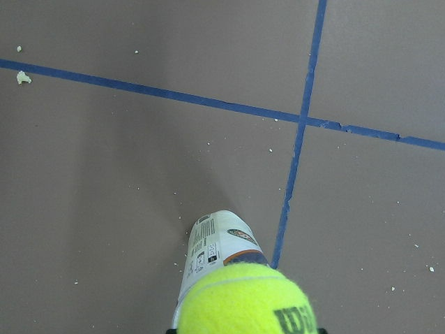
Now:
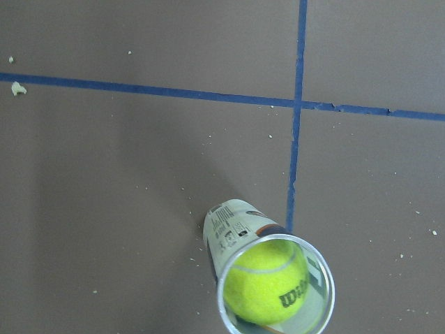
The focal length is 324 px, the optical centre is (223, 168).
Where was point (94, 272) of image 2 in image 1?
[80, 265]
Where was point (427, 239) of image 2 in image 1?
[422, 274]
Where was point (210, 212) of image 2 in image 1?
[198, 221]
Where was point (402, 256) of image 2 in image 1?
[393, 288]
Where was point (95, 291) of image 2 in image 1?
[76, 282]
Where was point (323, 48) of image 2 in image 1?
[337, 65]
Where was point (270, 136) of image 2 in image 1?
[271, 150]
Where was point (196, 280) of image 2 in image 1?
[179, 286]
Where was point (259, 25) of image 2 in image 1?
[271, 34]
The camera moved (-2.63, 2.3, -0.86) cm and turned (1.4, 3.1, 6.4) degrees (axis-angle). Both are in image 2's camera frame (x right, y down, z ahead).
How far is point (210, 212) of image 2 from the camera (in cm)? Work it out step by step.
Match in image 1: (198, 221)
Lens distortion: small
With the camera's turn undone = (198, 221) rotated by (-1.4, -3.1, -6.4) degrees = (187, 233)
Shift in x = 187 - 210 = -23 px
Pixels from centre = 187 - 223 = -36 px
Depth = (focal length * move right - pixels from centre * move ahead) / shift = (324 * (-2.63) - (-36) * (-0.86)) / (-23) = (-852.12 - 30.96) / (-23) = -883.08 / (-23) = 38.4 cm
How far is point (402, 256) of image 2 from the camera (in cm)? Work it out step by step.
Match in image 1: (393, 288)
Lens distortion: small
With the camera's turn undone = (393, 288) rotated by (-1.4, -3.1, -6.4) degrees = (385, 275)
Shift in y = 275 - 256 = 19 px
Pixels from centre = 275 - 168 = 107 px
Depth = (focal length * move down - pixels from centre * move ahead) / shift = (324 * 2.3 - 107 * (-0.86)) / 19 = (745.2 - (-92.02)) / 19 = 837.22 / 19 = 44.1 cm
